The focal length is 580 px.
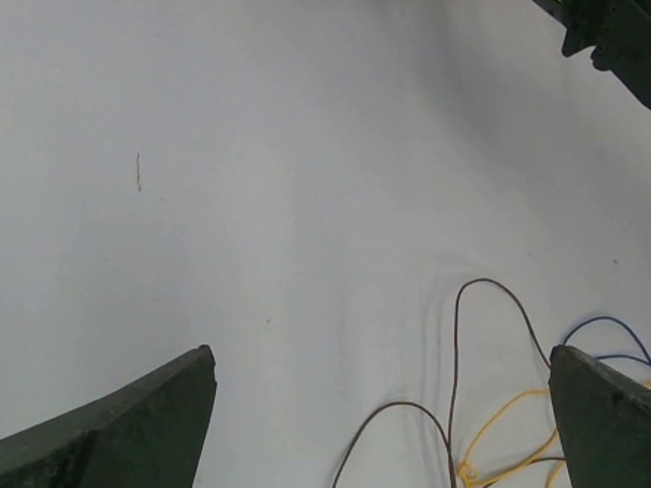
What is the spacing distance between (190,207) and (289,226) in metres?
0.062

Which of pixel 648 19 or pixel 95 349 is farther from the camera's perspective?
pixel 95 349

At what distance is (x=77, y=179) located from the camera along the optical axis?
36.6 cm

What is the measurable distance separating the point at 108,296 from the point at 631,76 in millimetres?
298

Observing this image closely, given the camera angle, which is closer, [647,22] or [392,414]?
[647,22]

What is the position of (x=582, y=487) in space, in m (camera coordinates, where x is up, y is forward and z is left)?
(-0.053, 0.117, -0.056)

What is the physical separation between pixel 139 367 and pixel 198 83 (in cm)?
18.7

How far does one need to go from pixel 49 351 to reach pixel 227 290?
102mm

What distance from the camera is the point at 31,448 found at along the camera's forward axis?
86mm

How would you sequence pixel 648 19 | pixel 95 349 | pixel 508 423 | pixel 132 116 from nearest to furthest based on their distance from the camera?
pixel 648 19
pixel 95 349
pixel 508 423
pixel 132 116

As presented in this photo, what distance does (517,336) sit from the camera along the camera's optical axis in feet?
1.244

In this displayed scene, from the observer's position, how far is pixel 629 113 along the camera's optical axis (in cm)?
44.9

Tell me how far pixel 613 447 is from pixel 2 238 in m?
0.346

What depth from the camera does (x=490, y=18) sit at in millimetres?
453

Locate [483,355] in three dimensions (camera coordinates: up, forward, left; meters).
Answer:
(-0.074, 0.372, -0.105)

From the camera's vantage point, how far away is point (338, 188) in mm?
391

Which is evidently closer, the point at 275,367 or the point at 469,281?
the point at 275,367

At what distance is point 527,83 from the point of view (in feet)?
1.446

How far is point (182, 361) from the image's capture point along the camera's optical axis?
0.134m

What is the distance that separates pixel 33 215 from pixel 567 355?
32.3 cm

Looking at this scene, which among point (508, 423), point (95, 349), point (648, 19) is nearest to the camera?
point (648, 19)

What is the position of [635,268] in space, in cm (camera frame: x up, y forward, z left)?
(-1.8, 40.8, -23.1)

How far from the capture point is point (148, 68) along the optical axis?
396mm
